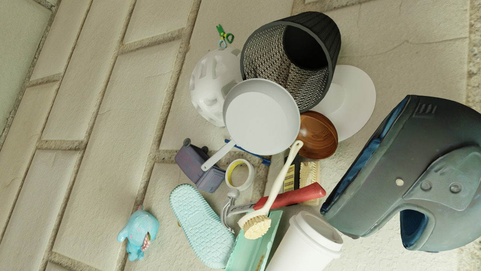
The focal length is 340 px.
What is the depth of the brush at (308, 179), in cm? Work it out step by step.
Edge pixels: (310, 161), (310, 206)
Physical size across the view ≈ 11.4 cm
Size in the image = 206 − 161 = 45 px
Distance = focal length × physical size / size in the image = 340 × 11.4 / 45 = 86.1 cm
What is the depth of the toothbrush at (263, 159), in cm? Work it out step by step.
Edge pixels: (224, 141), (270, 164)
Physical size across the view ≈ 15.4 cm
Size in the image = √((270 − 224)² + (164 − 141)²) = 51 px
Distance = focal length × physical size / size in the image = 340 × 15.4 / 51 = 102.7 cm
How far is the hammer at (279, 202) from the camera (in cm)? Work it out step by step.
Edge pixels: (221, 222), (318, 183)
Physical size across the view ≈ 26.5 cm
Size in the image = √((318 − 221)² + (222 − 183)²) = 105 px
Distance = focal length × physical size / size in the image = 340 × 26.5 / 105 = 85.8 cm
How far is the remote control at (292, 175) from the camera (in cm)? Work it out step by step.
Edge pixels: (297, 153), (295, 189)
Physical size across the view ≈ 9.5 cm
Size in the image = √((297 − 295)² + (189 − 153)²) = 36 px
Distance = focal length × physical size / size in the image = 340 × 9.5 / 36 = 89.7 cm
